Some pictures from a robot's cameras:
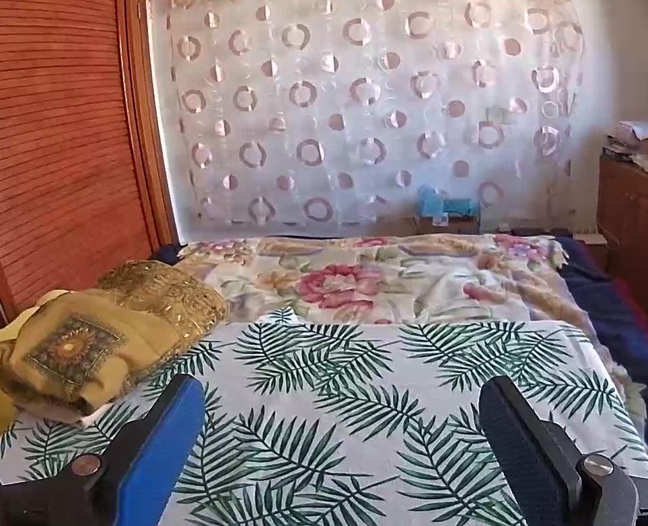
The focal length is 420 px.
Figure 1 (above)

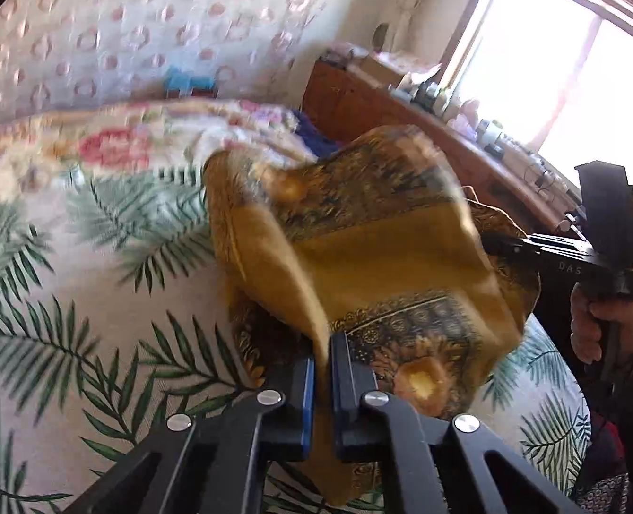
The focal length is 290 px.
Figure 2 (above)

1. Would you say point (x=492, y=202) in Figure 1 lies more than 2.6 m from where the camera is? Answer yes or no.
no
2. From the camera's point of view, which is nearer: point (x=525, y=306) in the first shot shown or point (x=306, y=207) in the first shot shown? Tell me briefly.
That's point (x=525, y=306) in the first shot shown.
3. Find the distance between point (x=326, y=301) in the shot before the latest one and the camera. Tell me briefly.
Approximately 1.16 m.
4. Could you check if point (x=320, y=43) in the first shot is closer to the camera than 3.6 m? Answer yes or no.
yes
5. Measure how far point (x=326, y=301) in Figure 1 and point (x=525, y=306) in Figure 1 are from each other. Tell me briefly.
Just about 0.55 m.
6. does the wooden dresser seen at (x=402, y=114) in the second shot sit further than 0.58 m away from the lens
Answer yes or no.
yes
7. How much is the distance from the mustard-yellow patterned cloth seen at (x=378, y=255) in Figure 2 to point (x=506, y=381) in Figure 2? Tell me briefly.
Roughly 0.18 m in a straight line.
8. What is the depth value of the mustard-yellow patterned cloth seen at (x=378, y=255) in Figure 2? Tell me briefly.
0.17 m or so.
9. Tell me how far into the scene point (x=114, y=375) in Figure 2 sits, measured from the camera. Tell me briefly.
0.12 m from the camera.
